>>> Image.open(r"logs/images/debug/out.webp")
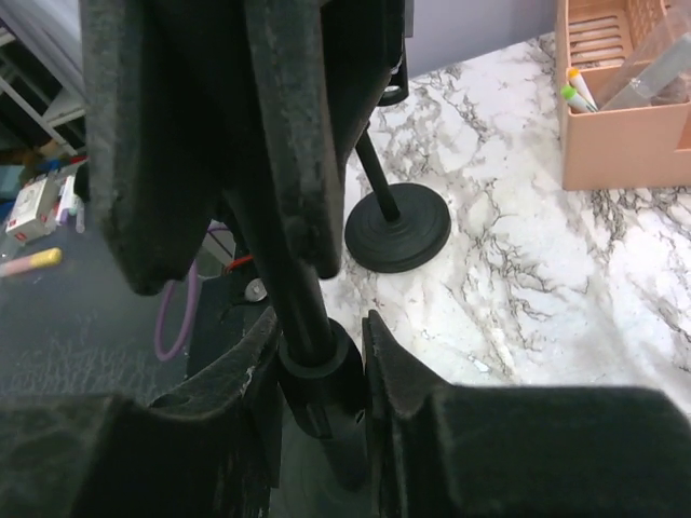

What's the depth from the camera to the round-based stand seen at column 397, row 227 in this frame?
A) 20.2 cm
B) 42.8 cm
B) 42.8 cm
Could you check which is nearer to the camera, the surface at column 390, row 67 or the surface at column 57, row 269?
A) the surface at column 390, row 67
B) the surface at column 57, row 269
A) the surface at column 390, row 67
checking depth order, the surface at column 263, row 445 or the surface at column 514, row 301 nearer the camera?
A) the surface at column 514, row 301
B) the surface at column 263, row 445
B) the surface at column 263, row 445
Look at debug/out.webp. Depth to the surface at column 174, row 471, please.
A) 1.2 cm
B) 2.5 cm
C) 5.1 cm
C) 5.1 cm
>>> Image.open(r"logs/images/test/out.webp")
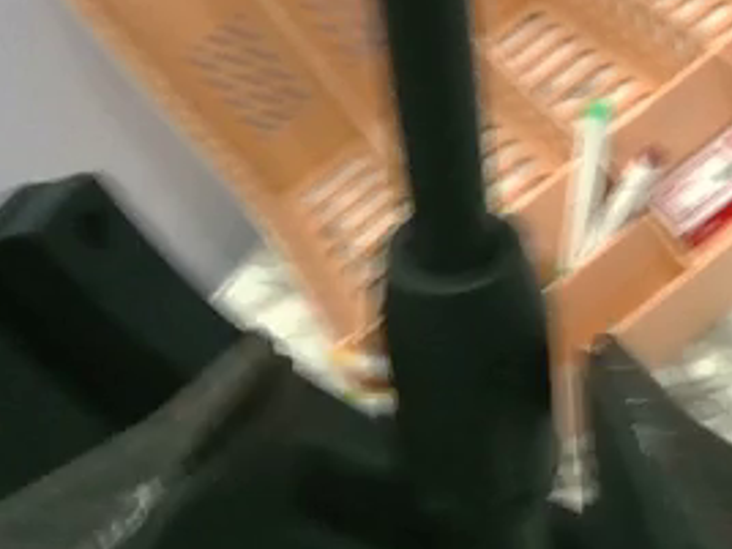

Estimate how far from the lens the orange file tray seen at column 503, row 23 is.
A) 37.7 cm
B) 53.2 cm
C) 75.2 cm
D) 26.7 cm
C) 75.2 cm
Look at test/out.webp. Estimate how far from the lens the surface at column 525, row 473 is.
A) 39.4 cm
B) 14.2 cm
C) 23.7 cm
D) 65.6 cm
B) 14.2 cm
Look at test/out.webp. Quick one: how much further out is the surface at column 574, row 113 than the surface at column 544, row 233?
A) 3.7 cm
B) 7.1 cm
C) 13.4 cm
C) 13.4 cm
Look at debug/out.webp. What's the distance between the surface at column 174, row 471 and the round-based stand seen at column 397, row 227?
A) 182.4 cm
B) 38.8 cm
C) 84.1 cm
B) 38.8 cm
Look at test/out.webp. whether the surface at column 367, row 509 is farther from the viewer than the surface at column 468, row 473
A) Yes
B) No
A) Yes
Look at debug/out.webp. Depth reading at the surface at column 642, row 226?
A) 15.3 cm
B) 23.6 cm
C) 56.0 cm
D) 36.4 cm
D) 36.4 cm
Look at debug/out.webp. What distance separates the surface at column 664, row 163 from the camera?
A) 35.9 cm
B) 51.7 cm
A) 35.9 cm
